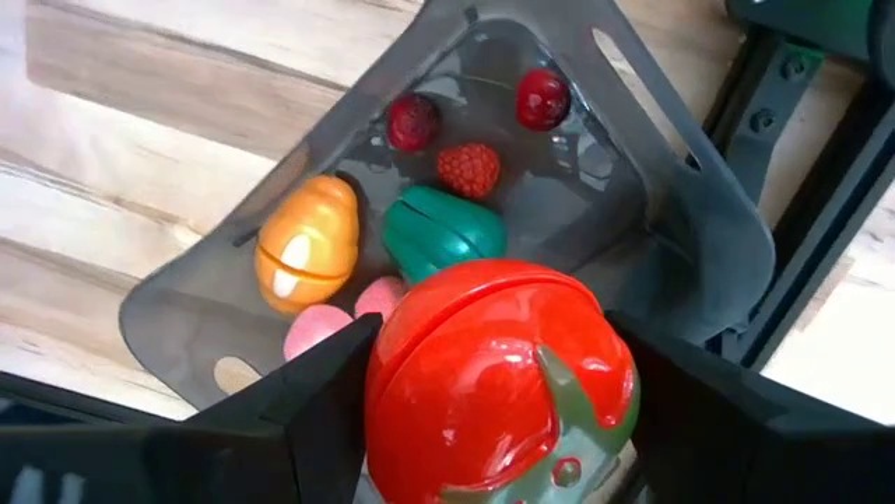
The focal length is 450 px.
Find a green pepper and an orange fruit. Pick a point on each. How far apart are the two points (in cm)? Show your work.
Green pepper: at (435, 237), depth ≈ 18.1 cm
Orange fruit: at (309, 252), depth ≈ 19.7 cm
Difference in the image plane ≈ 5.6 cm
Depth difference = 19.7 - 18.1 = 1.6 cm
Total distance = sqrt(difference in the image plane^2 + depth difference^2) = sqrt(5.6^2 + 1.6^2) = 5.8 cm
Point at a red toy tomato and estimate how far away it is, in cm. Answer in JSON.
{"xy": [504, 370], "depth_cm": 7.2}
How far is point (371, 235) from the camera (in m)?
0.219
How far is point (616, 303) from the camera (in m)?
0.235
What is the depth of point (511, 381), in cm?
7.2
